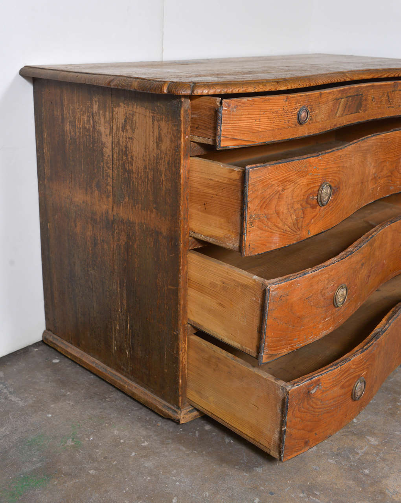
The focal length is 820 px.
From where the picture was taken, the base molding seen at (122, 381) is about 1980 mm away.
